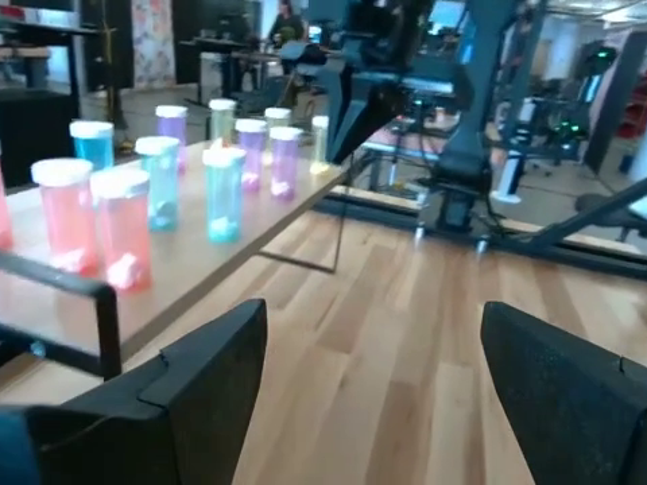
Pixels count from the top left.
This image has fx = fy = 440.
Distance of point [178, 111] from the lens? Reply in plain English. Somewhere near 42.6 centimetres.
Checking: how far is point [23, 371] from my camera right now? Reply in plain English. The camera is 37.8 centimetres from point [23, 371].
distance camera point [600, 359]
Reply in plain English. 7.2 centimetres, roughly.
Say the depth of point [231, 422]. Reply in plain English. The depth is 8.1 centimetres.
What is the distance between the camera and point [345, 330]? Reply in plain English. The camera is 47.6 centimetres from point [345, 330].
